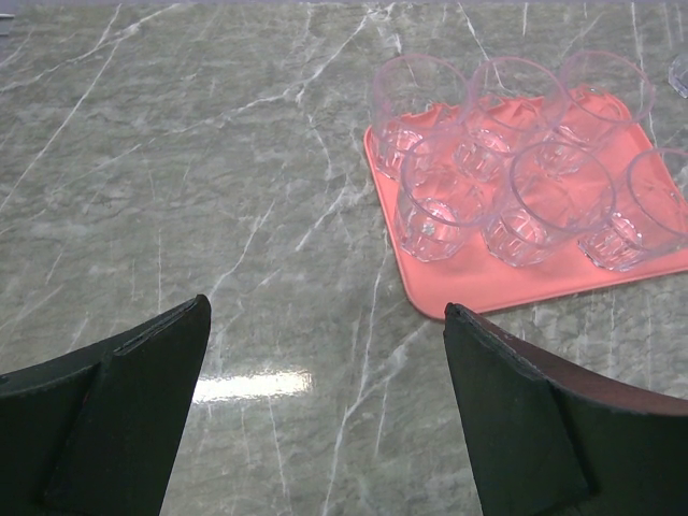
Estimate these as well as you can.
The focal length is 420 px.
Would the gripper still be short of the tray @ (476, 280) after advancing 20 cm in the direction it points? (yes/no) No.
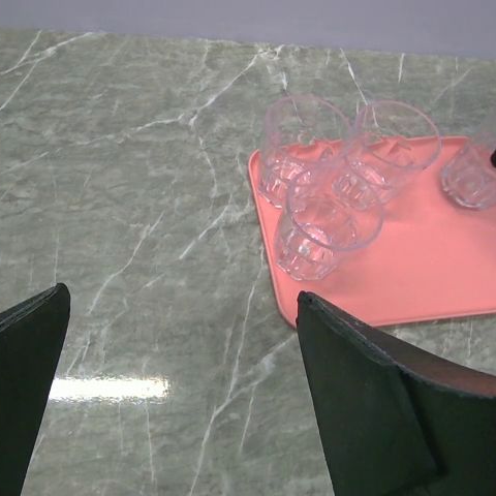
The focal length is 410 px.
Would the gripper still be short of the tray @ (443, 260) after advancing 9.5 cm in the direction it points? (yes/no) Yes.
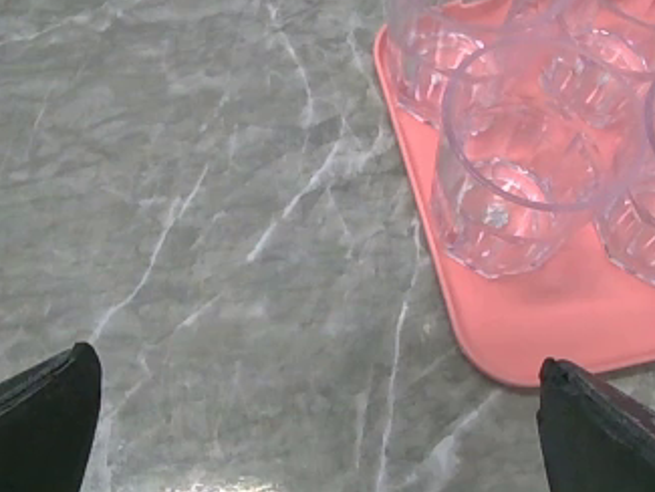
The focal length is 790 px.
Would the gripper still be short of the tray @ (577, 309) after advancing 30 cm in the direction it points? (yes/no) No.
